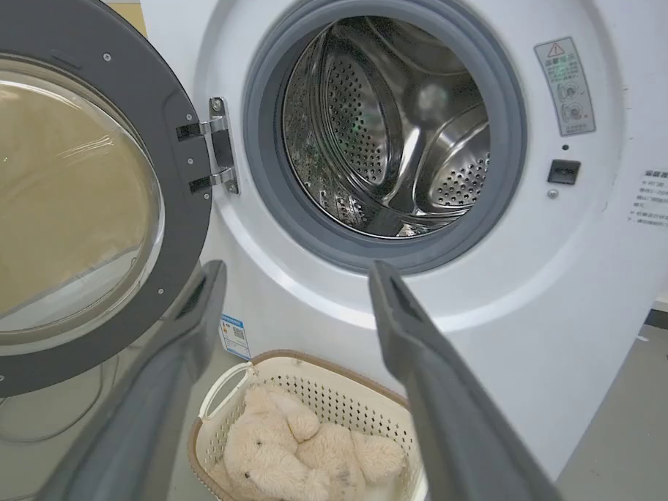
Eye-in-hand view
Prompt: Which is closer: the point at column 31, row 438, the point at column 71, row 305? Answer in JSON.
Response: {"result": "point at column 71, row 305"}

Prompt: What's the distance from my viewpoint to the point at column 596, row 434? I need it in centimeters. No need to be exact. Answer in JSON.
Response: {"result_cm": 64}

Prompt: How far do you reckon the point at column 596, row 434 is from the point at column 250, row 209? I need it in centimeters. No need to be exact. Answer in JSON.
Response: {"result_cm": 69}

Prompt: Tell me the distance from the viewpoint to the point at column 581, row 91. I need it in centimeters. No need to be exact. Answer in JSON.
Response: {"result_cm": 31}

